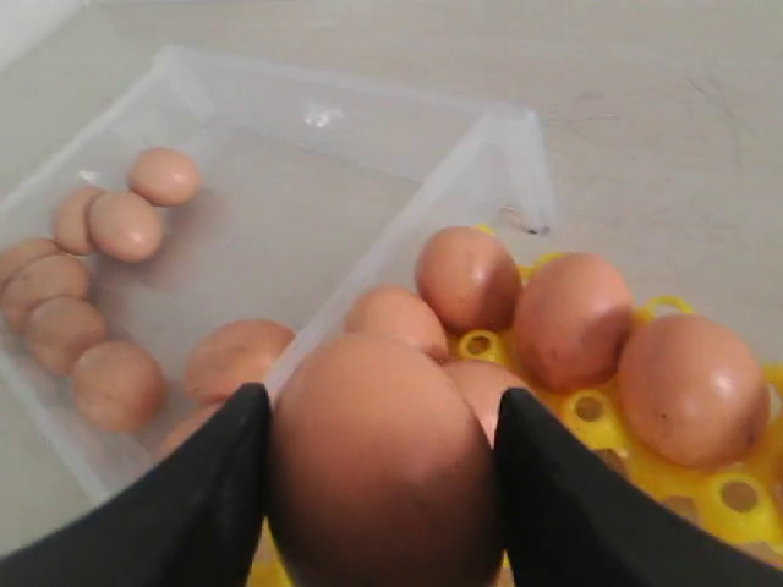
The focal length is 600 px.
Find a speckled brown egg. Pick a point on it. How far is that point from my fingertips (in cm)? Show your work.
Where the fingertips would meet: pixel (386, 428), depth: about 12.0 cm
Speckled brown egg: pixel (126, 226), depth: about 39.0 cm
Ahead = object depth - fingertip depth = 39.0 - 12.0 = 27.0 cm
Right of the fingertips: about -16.8 cm
Down from the fingertips: about -5.9 cm
Total distance = sqrt(ahead^2 + right^2 + down^2) = sqrt(27.0^2 + (-16.8)^2 + (-5.9)^2) = 32.3 cm
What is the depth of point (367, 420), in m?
0.095
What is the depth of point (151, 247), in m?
0.402
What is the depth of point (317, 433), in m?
0.096
